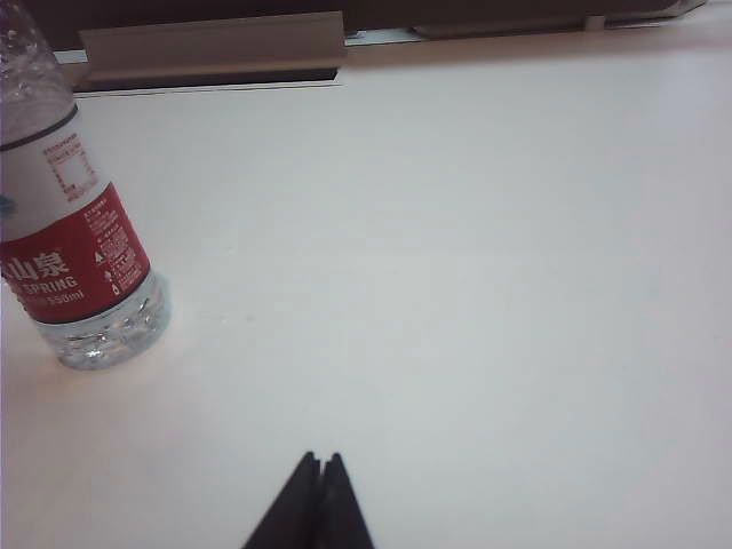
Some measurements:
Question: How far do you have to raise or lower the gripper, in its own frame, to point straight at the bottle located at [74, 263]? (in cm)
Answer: down: 4.3 centimeters

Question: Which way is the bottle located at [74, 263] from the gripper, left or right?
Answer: left

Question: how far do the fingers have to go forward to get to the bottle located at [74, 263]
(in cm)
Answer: 14.6 centimeters

